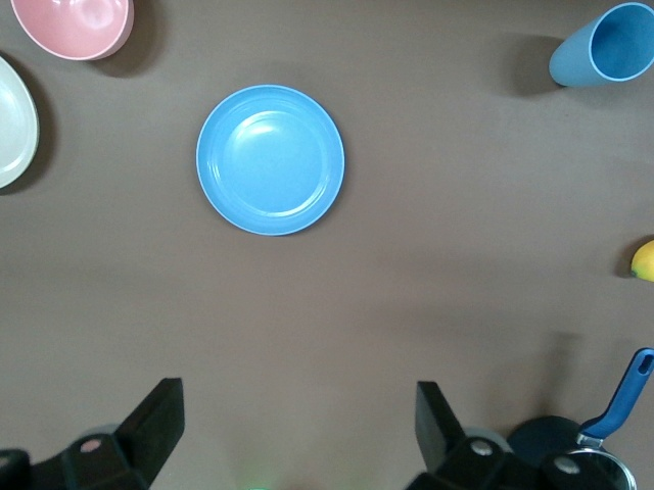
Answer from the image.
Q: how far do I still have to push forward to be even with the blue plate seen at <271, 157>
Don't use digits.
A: forty centimetres
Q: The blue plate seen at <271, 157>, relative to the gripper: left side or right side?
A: left
